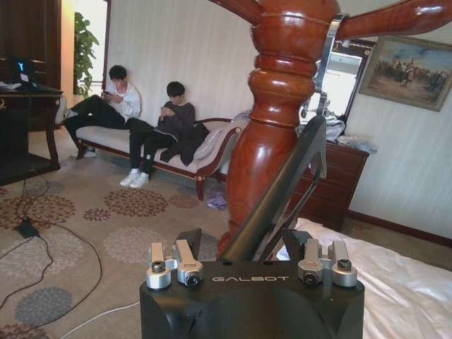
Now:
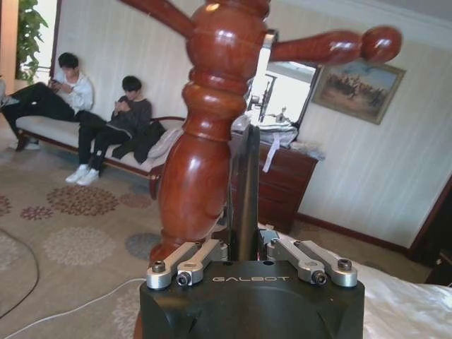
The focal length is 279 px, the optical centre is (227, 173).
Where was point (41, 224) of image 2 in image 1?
[101, 224]
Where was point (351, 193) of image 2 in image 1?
[408, 188]
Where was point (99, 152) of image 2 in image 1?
[148, 157]
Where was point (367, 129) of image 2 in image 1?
[425, 117]
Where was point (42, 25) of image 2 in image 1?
[94, 43]
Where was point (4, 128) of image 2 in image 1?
[66, 139]
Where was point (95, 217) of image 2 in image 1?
[148, 217]
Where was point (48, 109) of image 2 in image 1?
[102, 118]
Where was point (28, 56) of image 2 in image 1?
[83, 73]
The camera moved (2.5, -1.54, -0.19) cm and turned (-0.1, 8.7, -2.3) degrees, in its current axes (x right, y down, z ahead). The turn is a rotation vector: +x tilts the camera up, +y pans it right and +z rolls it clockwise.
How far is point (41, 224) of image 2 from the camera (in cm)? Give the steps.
Same point in image 1: (101, 224)
Lens distortion: small
With the camera's turn undone = (101, 224) rotated by (0.1, -8.7, 2.3) degrees = (44, 221)
Shift in x = 44 − 41 = 3 px, too small to triangulate
Depth ≈ 201.7 cm
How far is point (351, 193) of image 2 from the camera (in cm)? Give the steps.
Same point in image 1: (408, 188)
Lens distortion: small
With the camera's turn undone = (408, 188) rotated by (0.1, -8.7, 2.3) degrees = (352, 192)
Shift in x = 352 − 351 = 1 px, too small to triangulate
Depth ≈ 338.5 cm
